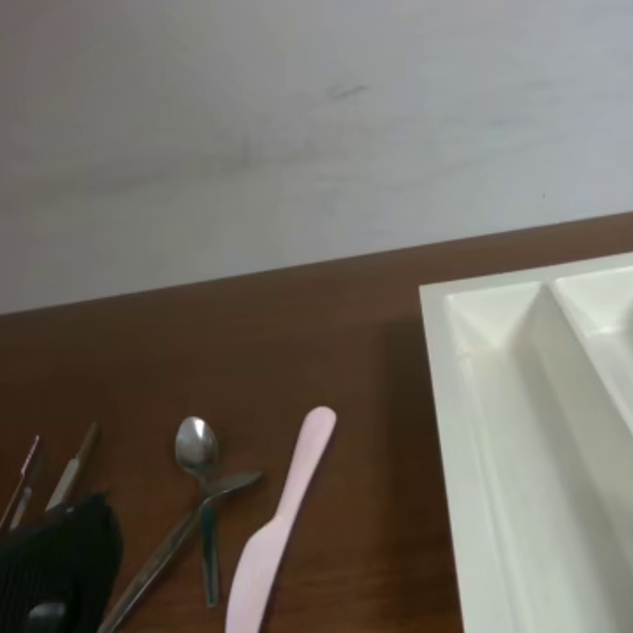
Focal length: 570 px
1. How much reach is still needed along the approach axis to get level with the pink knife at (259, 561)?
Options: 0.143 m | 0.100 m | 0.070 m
0.143 m
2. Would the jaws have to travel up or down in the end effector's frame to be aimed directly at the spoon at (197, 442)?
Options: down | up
down
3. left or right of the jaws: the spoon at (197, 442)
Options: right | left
left
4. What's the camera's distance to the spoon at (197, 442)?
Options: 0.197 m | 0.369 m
0.369 m
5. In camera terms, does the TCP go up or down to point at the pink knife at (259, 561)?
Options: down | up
down
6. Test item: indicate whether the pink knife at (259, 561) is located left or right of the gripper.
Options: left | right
left
